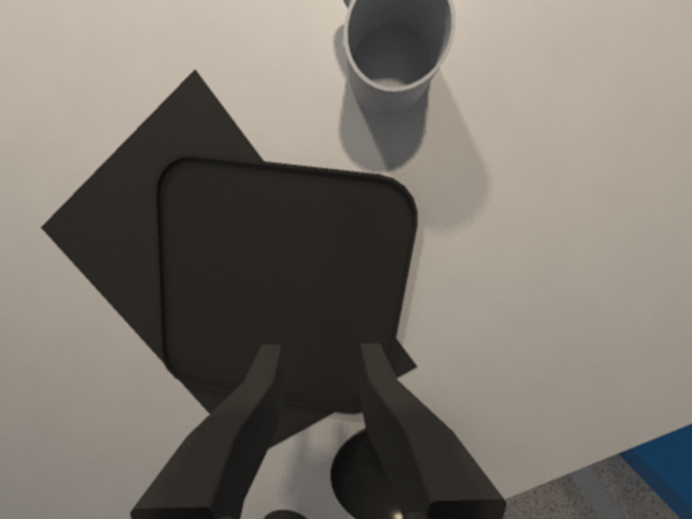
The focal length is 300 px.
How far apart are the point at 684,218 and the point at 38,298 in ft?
2.623

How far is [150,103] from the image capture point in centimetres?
32.6

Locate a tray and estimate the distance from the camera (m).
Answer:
[278, 272], 0.363 m

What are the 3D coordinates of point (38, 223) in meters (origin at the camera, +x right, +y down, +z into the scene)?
(-0.407, -0.048, 0.367)

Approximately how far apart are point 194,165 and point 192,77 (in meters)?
0.093

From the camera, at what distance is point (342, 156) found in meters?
0.331

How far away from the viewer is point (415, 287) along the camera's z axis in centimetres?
36.4

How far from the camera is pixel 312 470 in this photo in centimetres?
44.1

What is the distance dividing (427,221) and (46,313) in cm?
54.0

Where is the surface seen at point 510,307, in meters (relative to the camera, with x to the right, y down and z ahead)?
(0.195, 0.058, 0.364)

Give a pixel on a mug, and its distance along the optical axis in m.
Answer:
(394,33), 0.298 m

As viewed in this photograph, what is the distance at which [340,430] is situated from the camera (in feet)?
1.379

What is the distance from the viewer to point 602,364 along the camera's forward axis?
376mm

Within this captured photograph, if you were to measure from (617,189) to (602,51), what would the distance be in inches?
5.29

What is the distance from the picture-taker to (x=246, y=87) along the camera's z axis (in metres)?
0.318

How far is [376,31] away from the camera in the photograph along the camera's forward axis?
298 mm
